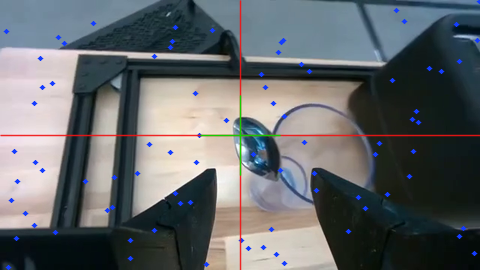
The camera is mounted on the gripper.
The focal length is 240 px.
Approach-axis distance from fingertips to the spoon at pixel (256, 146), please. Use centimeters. about 5.9 cm
